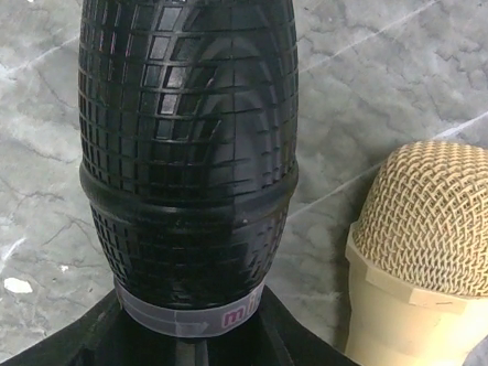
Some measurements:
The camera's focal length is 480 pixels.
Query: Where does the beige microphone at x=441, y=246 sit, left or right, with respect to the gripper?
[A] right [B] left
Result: A
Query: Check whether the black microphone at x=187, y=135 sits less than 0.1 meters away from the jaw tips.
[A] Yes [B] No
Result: A
